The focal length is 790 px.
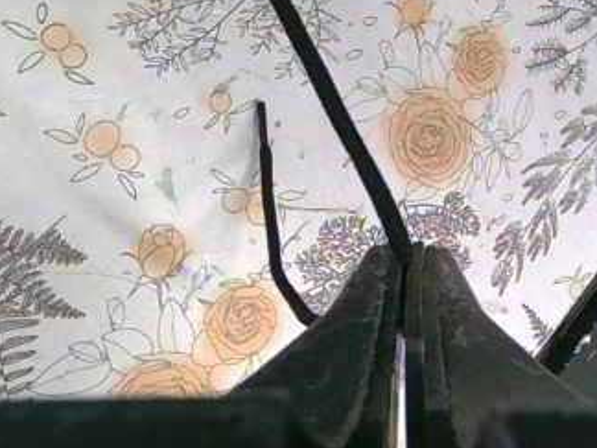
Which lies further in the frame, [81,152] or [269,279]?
[269,279]

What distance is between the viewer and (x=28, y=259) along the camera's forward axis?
0.280m

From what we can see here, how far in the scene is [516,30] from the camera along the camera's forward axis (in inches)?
13.36

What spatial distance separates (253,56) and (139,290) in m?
0.094

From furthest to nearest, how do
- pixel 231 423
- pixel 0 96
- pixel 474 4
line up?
1. pixel 474 4
2. pixel 0 96
3. pixel 231 423

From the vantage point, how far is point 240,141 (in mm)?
301

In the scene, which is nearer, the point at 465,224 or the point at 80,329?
the point at 80,329

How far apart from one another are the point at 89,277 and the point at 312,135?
0.095 m

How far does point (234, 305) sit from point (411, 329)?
209mm

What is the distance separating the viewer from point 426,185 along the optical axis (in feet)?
1.078

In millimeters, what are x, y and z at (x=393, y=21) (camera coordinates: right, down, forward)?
(39, -83, 319)

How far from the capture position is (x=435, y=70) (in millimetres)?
327

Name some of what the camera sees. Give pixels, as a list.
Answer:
- thin black lace [325, 91]

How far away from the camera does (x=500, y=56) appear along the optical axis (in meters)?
0.337

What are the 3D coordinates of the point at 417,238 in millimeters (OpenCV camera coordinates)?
(50, 6, 329)

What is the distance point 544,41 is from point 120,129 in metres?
0.188

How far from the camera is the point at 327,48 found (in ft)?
1.017

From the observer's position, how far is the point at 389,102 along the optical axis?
321mm
